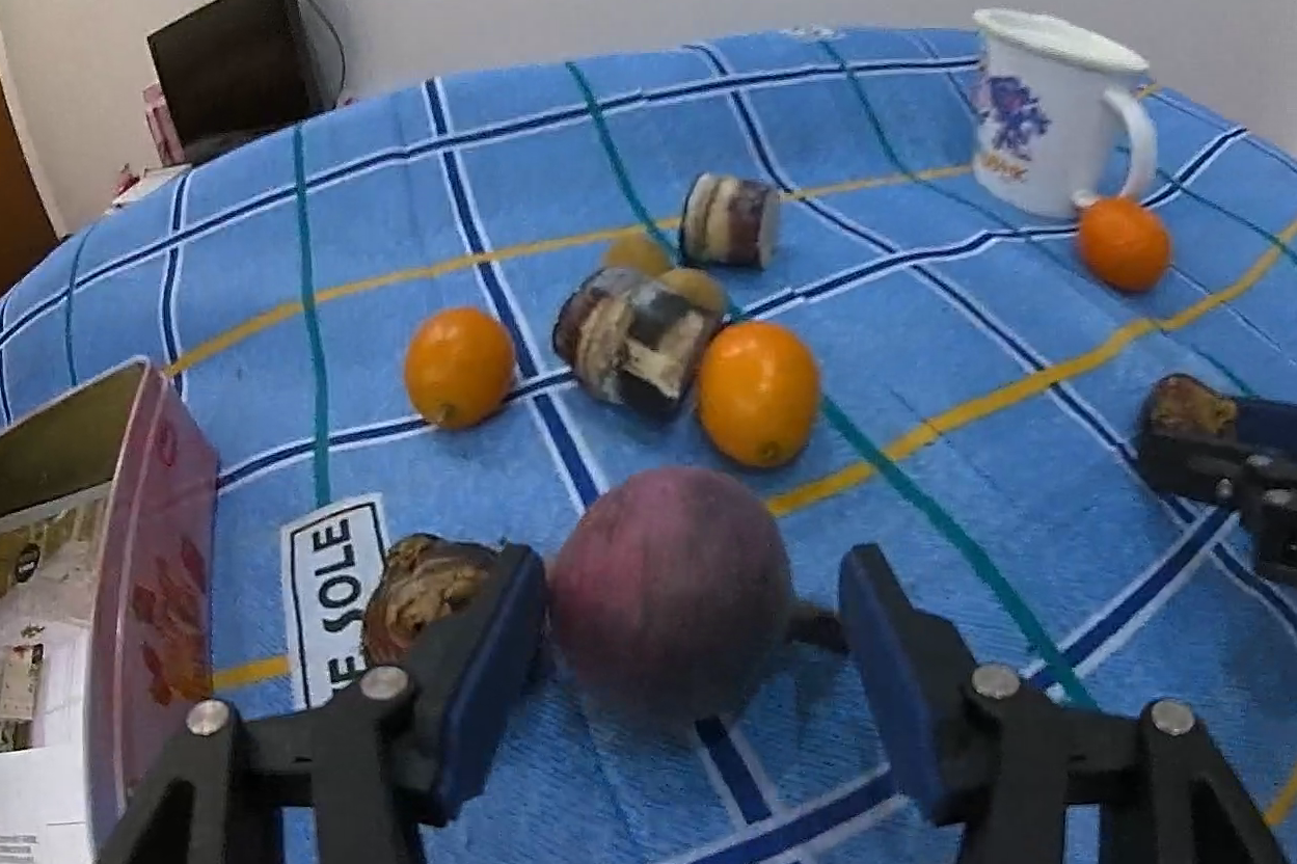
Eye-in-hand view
Question: Would it be incorrect to say the purple fruit located at (671,603) sits farther from the lens than the white mug?
Answer: yes

Question: If someone accidentally deleted half the image and the white mug vanished, which half went, left or right?
Answer: right

Question: After swapping the purple fruit located at (671,603) with the white mug, is the purple fruit located at (671,603) on the left or right side of the white mug, as seen by the camera?
Answer: right

Question: Would `dist(the purple fruit located at (671,603)) < dist(the white mug)` evaluate to true, with dist measured from the camera?
Answer: yes

Question: If the photo is cropped starting at the upper edge, would the white mug be removed before the purple fruit located at (671,603)?
Answer: yes

